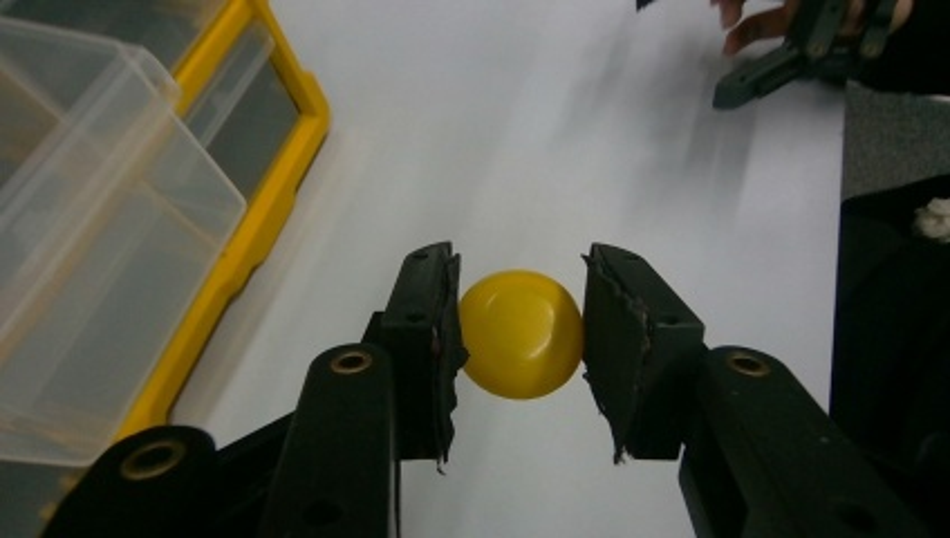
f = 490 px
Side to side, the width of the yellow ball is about 2.2cm.
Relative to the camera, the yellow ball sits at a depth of 8.9cm.
